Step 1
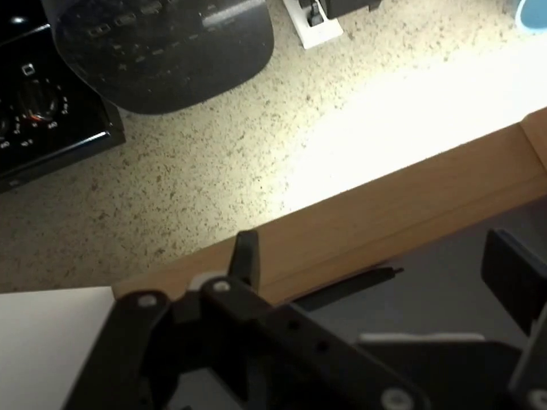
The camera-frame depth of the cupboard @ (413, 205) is 35 cm.
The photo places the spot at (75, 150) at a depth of 61 cm.
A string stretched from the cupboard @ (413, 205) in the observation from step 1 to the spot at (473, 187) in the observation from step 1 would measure 5 cm.
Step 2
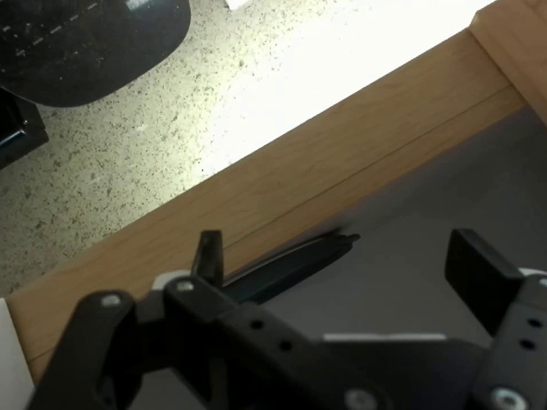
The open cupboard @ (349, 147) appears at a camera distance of 29 cm.
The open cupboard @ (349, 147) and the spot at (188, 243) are 13 cm apart.
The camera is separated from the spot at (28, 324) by 30 cm.
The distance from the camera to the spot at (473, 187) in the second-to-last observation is 35 cm.
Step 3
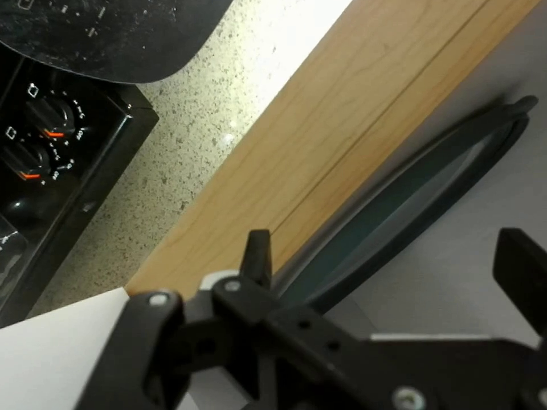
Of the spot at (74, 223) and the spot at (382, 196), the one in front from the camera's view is the spot at (382, 196).
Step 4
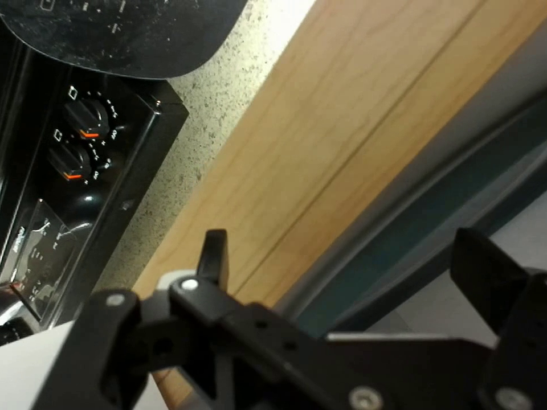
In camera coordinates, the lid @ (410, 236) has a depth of 16 cm.
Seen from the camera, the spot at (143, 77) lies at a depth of 50 cm.
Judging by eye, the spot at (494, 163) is 15 cm from the camera.
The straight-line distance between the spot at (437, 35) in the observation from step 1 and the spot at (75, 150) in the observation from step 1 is 60 cm.
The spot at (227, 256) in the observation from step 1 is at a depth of 37 cm.
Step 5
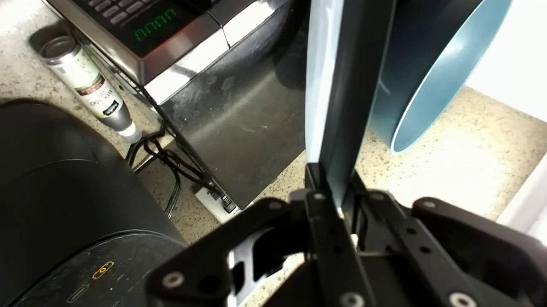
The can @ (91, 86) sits 47 cm from the camera.
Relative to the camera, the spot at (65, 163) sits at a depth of 39 cm.
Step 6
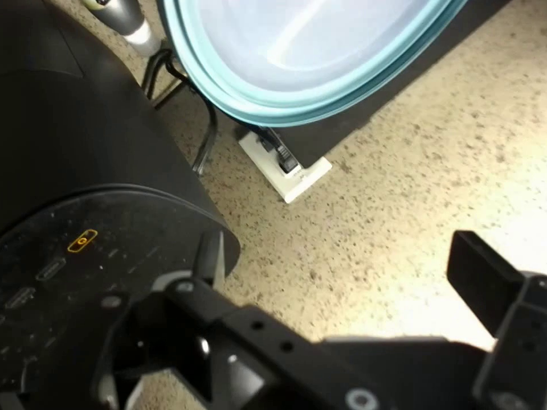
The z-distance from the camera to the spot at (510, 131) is 45 cm.
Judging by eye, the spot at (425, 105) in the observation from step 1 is 67 cm from the camera.
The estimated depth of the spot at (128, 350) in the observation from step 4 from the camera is 10 cm.
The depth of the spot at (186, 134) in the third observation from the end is 63 cm.
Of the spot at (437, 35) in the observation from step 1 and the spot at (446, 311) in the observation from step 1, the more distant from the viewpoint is the spot at (437, 35) in the observation from step 1.
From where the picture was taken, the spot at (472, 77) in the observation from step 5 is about 65 cm away.
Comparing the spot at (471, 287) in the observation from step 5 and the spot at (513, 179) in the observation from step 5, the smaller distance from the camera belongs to the spot at (471, 287) in the observation from step 5.
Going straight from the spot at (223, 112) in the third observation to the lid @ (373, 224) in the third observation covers 42 cm.
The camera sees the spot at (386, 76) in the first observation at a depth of 68 cm.
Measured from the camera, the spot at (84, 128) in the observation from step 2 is 64 cm away.
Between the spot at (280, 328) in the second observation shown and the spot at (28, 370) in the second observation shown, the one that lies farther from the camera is the spot at (28, 370) in the second observation shown.
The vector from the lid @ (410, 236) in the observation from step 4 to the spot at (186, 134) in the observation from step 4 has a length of 52 cm.
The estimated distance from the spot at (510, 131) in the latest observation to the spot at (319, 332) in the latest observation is 30 cm.
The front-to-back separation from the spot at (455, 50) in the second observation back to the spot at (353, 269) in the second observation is 24 cm.
